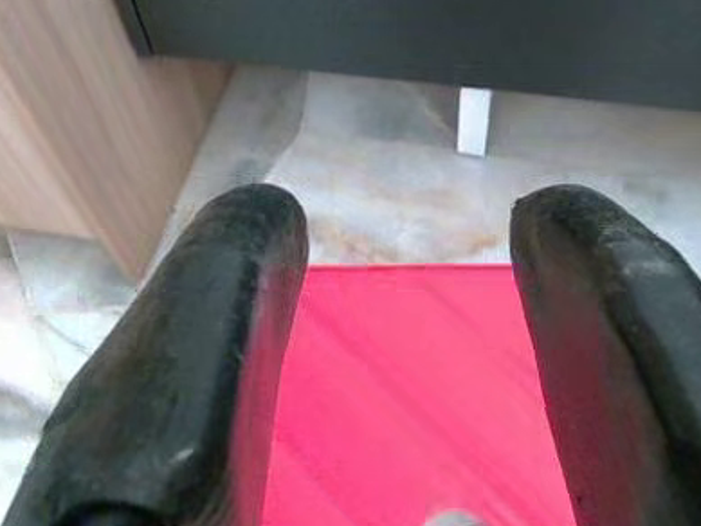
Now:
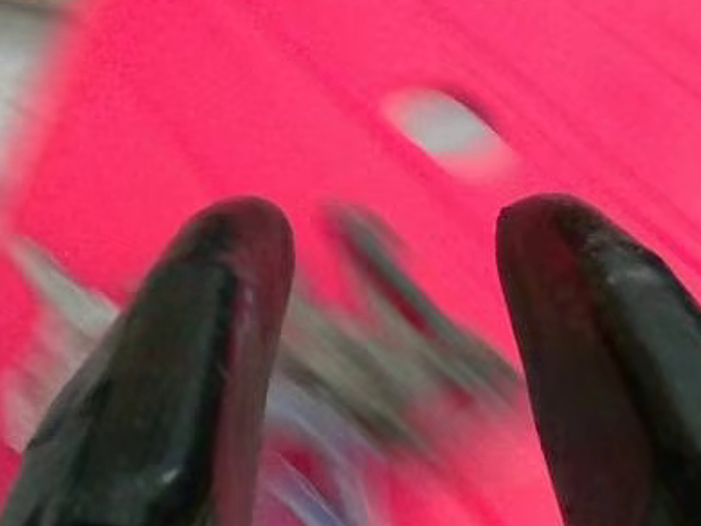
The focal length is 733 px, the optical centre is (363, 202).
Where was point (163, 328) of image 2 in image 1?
on the gripper
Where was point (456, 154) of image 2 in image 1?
out of view
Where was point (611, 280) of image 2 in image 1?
on the gripper
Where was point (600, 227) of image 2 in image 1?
on the gripper
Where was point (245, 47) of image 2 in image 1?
[300, 491]
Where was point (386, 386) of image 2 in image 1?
out of view
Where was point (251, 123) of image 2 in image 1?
out of view
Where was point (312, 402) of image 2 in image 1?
out of view
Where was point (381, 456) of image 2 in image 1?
out of view
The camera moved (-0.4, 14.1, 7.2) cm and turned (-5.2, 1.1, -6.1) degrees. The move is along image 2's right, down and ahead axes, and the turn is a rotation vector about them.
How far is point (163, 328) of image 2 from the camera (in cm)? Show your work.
Same point in image 1: it moves with the camera, so can't triangulate
Estimated depth ≈ 6.5 cm
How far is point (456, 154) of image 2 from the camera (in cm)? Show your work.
Same point in image 1: out of view, so can't triangulate
Estimated depth ≈ 22.6 cm
